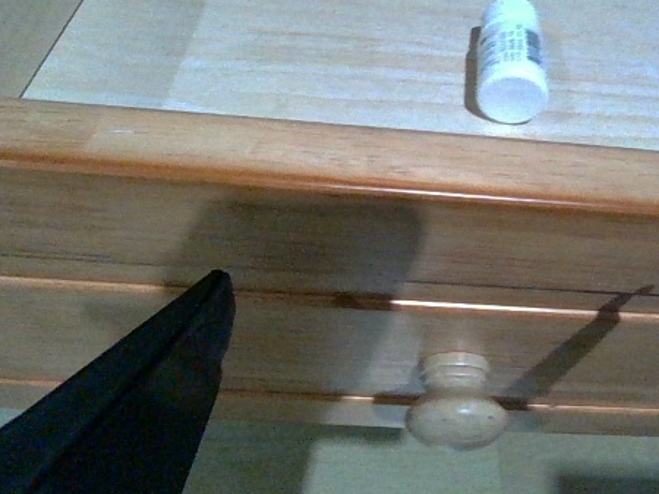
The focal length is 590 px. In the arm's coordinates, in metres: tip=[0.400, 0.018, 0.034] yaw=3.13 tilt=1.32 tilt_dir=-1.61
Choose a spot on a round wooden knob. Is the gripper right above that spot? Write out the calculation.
Round wooden knob: at (457, 397)
Spot straight below the gripper: (423, 423)
Gap right in the picture ≈ 0.008 m
Gap up in the picture ≈ 0.005 m
Picture right, in the arm's axes = (cos(yaw), sin(yaw)) = (cos(3.13), sin(3.13)) = (-1.000, 0.012)
Picture up, in the arm's axes = (-sin(yaw), cos(yaw)) = (-0.012, -1.000)
Move = gap right × picture right + gap up × picture up = 0.008 × (-1.000, 0.012) + 0.005 × (-0.012, -1.000) = (-0.008, -0.005) m
New position = tip + move = (0.400, 0.018) + (-0.008, -0.005) = (0.392, 0.013) m
Distance to move = √((-0.008)² + (-0.005)²) = 0.009 m
Lined up (within 0.02 m)? 0.009 < 0.02, so yes
